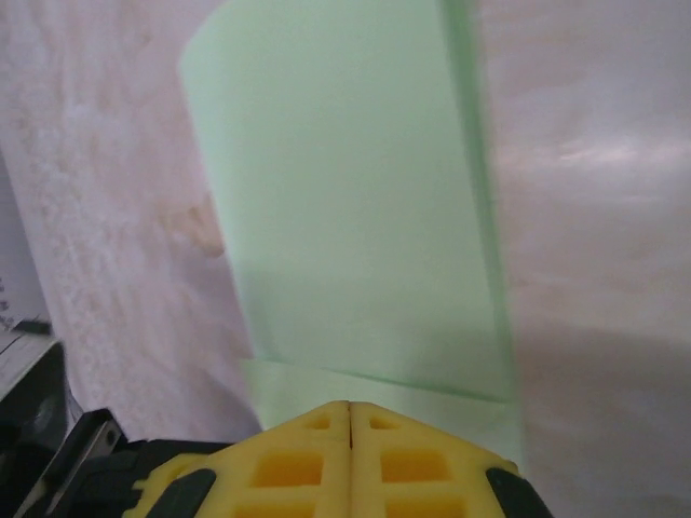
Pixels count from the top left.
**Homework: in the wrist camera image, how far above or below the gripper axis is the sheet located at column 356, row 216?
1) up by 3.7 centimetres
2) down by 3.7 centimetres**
1

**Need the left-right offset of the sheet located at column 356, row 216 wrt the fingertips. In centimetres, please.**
right by 0.2 centimetres

